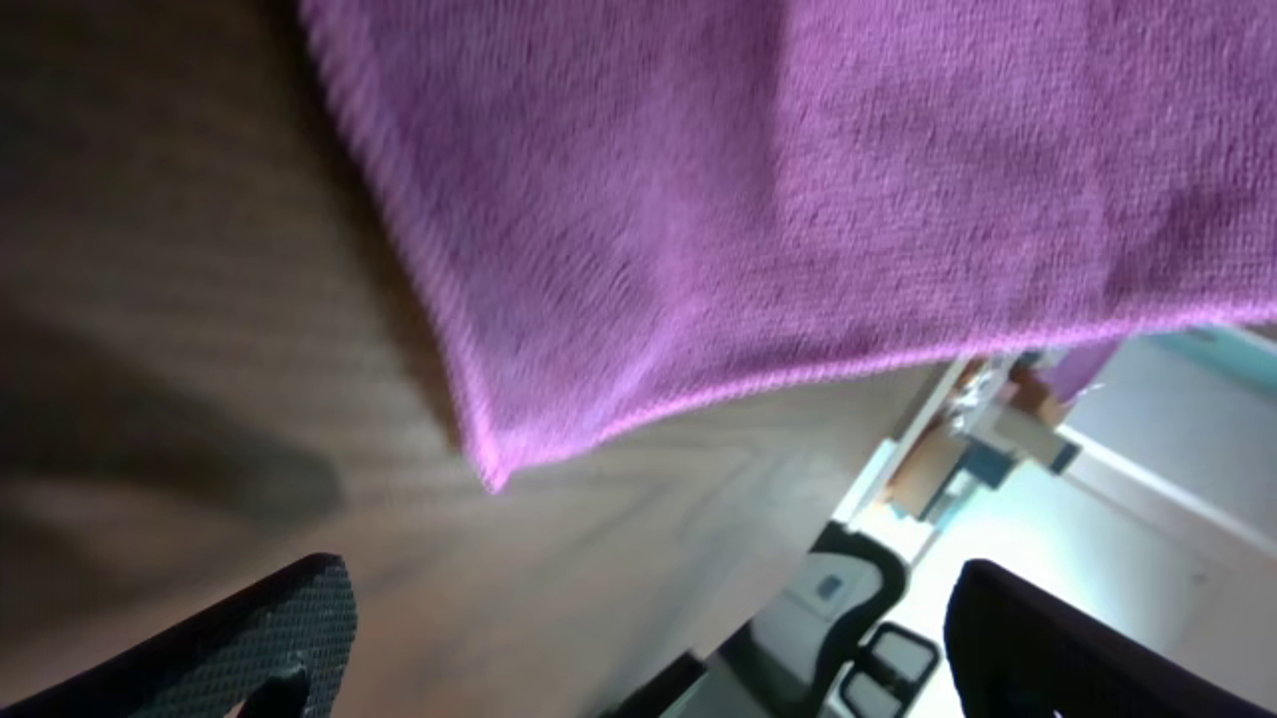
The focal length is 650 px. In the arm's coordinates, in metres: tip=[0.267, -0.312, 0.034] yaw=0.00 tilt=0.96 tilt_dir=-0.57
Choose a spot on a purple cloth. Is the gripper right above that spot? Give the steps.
Purple cloth: at (729, 198)
Where the gripper would land: (434, 415)
Offset right in the image ≈ 0.068 m
Offset up in the image ≈ 0.013 m
Image right, in the arm's axes = (cos(yaw), sin(yaw)) = (cos(0.00), sin(0.00)) = (1.000, 0.000)
Image up, in the arm's axes = (-sin(yaw), cos(yaw)) = (0.000, 1.000)
Move = offset right × image right + offset up × image up = 0.068 × (1.000, 0.000) + 0.013 × (0.000, 1.000) = (0.068, 0.013) m
Target = tip + move = (0.267, -0.312) + (0.068, 0.013) = (0.335, -0.299) m
Length of the move = √(0.068² + 0.013²) = 0.069 m
Lined up (within 0.02 m)? 0.069 ≥ 0.02, so no
